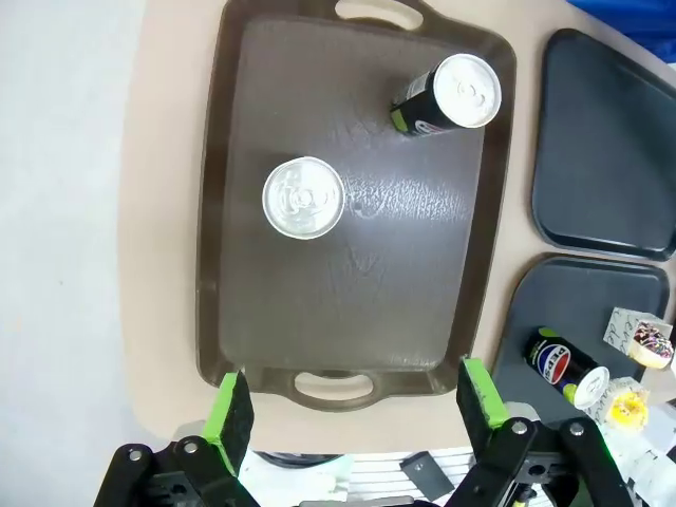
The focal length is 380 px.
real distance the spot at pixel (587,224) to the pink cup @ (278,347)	Not found
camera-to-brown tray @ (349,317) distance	38.9 centimetres
